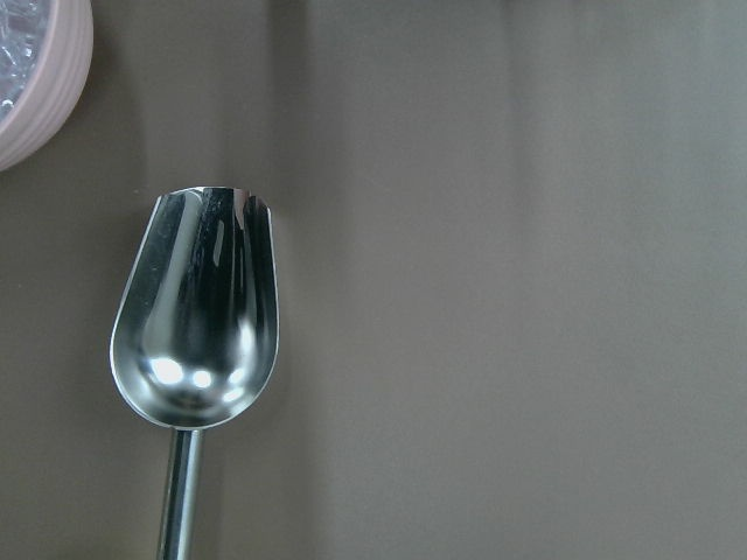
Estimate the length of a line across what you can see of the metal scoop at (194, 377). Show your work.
Physical span ≈ 19.0 cm
Opposite edges: (194, 188), (194, 501)
Span in the image = 501 - 188 = 313 px
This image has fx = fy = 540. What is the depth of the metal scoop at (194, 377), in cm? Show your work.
Depth = focal length × physical span / span in the image = 540 × 19.0 / 313 = 32.8 cm
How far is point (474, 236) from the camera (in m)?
0.353
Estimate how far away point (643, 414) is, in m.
0.356
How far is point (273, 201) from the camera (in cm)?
35.4
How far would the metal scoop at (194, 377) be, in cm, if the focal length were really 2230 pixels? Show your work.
Depth = focal length × physical span / span in the image = 2230 × 19.0 / 313 = 135.4 cm
